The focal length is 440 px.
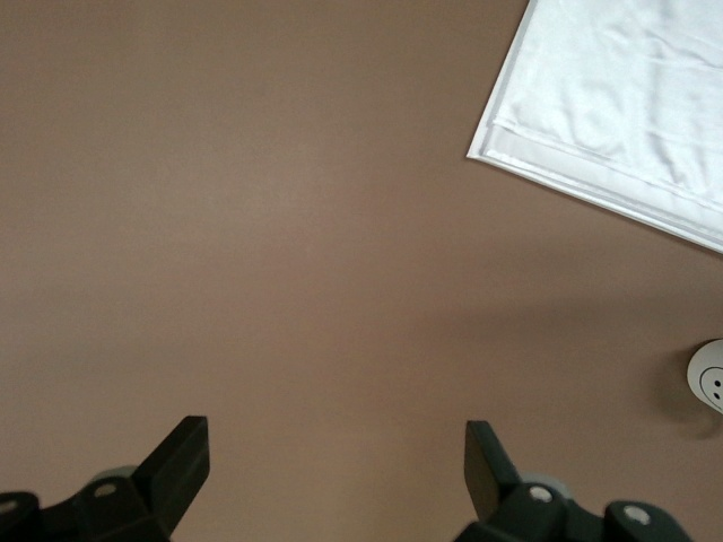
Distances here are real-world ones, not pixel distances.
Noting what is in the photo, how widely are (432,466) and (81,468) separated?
50.1 centimetres

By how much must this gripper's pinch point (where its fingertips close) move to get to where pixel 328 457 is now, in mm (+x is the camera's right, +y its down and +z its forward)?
(-42, 198, 460)

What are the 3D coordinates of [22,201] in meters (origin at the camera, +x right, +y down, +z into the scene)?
(-0.473, -0.103, 0.599)

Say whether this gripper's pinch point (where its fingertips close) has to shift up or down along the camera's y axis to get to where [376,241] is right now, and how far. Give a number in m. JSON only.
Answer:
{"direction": "up", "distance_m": 0.110}

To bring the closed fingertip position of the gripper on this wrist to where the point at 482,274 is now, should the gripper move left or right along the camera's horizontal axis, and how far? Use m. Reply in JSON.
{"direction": "right", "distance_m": 0.174}

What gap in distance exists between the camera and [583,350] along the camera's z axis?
0.61m

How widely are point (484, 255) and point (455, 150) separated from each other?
0.489 ft

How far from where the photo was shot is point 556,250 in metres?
0.60

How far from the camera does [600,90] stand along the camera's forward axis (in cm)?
58.9

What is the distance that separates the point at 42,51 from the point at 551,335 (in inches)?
31.48

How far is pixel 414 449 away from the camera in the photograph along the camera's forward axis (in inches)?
24.49

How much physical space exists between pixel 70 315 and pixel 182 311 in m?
0.16

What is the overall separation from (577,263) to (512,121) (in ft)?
0.71

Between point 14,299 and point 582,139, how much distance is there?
82.0cm

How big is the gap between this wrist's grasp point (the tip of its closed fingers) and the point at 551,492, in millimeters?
82

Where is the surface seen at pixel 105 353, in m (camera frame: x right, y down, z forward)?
(-0.368, 0.111, 0.616)

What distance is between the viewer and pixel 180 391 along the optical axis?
0.62 meters

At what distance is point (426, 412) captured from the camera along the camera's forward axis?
61.9cm

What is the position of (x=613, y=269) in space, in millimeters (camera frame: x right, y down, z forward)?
(346, -9, 605)

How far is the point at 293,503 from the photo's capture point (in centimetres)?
62.8

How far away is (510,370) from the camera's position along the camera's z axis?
61.6cm

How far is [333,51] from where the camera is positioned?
58.8 cm
